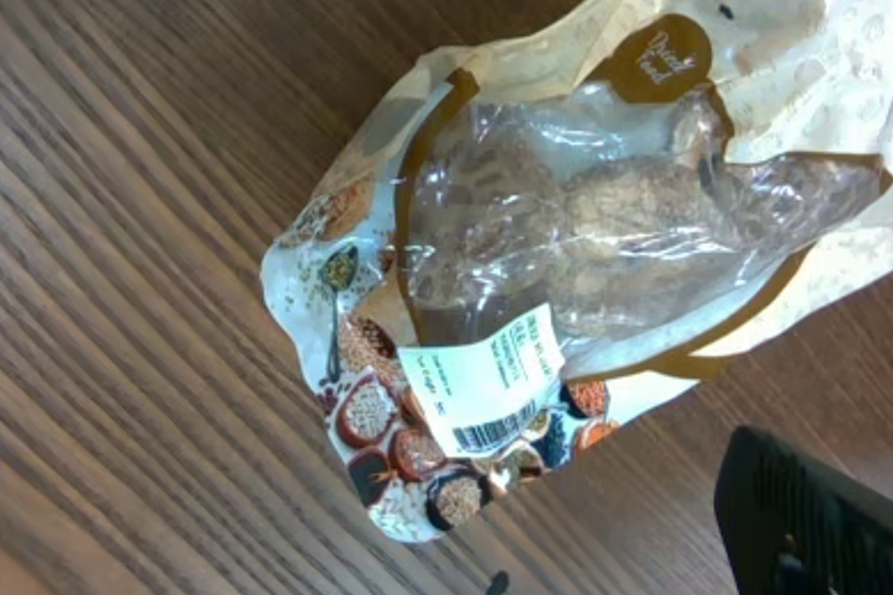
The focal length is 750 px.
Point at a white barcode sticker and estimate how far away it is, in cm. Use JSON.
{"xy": [487, 384], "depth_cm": 18.3}
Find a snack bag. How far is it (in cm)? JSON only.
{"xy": [625, 182], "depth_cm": 16.8}
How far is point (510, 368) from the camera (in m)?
0.183
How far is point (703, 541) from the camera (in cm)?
23.9
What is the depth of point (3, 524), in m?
0.207
